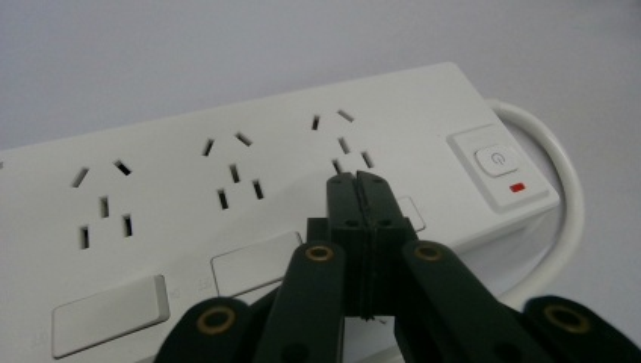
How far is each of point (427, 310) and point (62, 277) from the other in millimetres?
104

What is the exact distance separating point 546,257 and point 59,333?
0.17 metres

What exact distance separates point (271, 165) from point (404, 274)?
2.76 inches

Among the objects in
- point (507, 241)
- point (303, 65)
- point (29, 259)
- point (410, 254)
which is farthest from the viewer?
point (303, 65)

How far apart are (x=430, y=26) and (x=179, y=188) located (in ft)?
0.63

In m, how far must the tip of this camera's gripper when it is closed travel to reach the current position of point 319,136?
0.03

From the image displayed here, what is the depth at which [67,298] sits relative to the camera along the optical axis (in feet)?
0.31

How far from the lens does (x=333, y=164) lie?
0.13 metres

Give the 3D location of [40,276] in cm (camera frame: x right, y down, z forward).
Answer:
(-8.4, 2.8, 9.7)

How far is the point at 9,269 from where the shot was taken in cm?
9.7

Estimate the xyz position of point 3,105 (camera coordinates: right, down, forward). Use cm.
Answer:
(-15.1, -3.6, 15.5)

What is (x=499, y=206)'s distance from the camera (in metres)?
0.12

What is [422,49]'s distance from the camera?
206 millimetres

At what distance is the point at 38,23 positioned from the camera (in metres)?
0.18

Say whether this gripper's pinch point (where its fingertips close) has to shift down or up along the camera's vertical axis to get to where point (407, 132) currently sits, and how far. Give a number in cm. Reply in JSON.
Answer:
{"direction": "up", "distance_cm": 2.9}

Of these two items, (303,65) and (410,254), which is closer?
(410,254)

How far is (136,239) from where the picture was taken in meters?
0.11

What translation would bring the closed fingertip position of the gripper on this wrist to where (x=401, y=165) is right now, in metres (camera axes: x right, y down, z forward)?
(0.023, -0.014, 0.017)

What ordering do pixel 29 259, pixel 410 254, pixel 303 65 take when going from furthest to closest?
pixel 303 65, pixel 29 259, pixel 410 254

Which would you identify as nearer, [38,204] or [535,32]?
[38,204]

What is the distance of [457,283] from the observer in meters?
0.06

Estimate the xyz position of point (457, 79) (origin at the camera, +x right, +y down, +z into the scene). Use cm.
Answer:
(6.7, -5.0, 16.1)

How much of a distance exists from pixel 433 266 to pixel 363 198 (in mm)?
28

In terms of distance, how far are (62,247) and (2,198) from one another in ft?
0.10

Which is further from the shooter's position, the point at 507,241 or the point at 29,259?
the point at 507,241

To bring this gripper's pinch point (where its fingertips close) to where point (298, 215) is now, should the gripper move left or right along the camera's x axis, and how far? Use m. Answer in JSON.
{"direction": "left", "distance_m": 0.017}

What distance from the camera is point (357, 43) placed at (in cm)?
20.3
